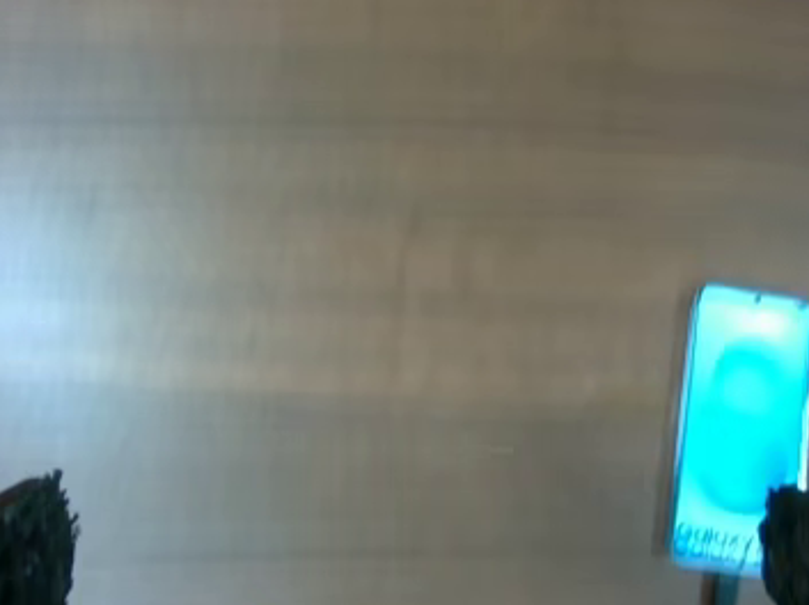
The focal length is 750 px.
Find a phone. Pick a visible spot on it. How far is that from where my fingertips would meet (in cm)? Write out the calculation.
Where the fingertips would meet: at (425, 524), depth ≈ 9.5 cm
Phone: at (755, 326), depth ≈ 41.4 cm
Ahead = object depth - fingertip depth = 41.4 - 9.5 = 31.9 cm
Right of the fingertips ≈ 18.1 cm
Down from the fingertips ≈ 0.3 cm
Distance = √(ahead² + right² + down²) = √(31.9² + 18.1² + 0.3²) = 36.7 cm
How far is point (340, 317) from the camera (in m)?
0.398
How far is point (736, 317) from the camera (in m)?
0.414
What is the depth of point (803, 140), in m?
0.443
